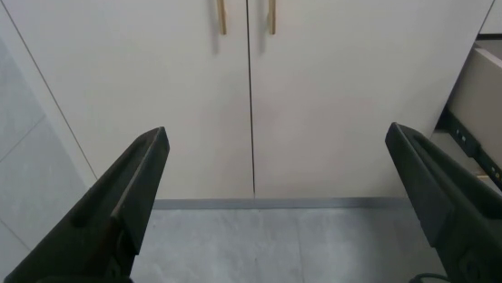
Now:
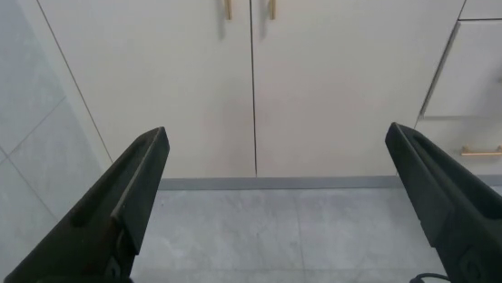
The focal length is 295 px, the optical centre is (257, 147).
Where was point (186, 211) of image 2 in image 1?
[179, 233]
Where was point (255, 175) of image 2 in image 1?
[253, 194]
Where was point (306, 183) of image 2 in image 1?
[307, 202]
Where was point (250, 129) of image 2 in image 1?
[247, 150]
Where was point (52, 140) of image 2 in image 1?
[28, 166]
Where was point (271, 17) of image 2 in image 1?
[271, 32]
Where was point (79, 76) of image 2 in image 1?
[58, 95]
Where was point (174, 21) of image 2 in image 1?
[162, 36]
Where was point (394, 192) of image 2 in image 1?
[401, 212]
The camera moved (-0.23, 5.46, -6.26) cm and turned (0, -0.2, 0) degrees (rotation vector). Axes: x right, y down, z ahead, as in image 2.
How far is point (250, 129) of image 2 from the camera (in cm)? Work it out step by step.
In image 1: (247, 150)
Lens distortion: small
Without the rotation = (247, 150) rotated by (0, 0.2, 0) degrees = (248, 150)
Shift in y = 150 - 129 = 21 px
Pixels from centre = 150 - 147 = 3 px
Depth = (focal length * move down - pixels from centre * move ahead) / shift = (295 * 5.46 - 3 * (-6.26)) / 21 = (1610.7 - (-18.78)) / 21 = 1629.48 / 21 = 77.6 cm
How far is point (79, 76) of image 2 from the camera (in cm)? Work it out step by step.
In image 1: (58, 95)
Lens distortion: small
Without the rotation = (58, 95) rotated by (0, 0.2, 0) degrees = (59, 95)
Shift in x = 59 - 79 = -20 px
Pixels from centre = 59 - 257 = -198 px
Depth = (focal length * move right - pixels from centre * move ahead) / shift = (295 * (-0.23) - (-198) * (-6.26)) / (-20) = (-67.85 - 1239.48) / (-20) = -1307.33 / (-20) = 65.4 cm
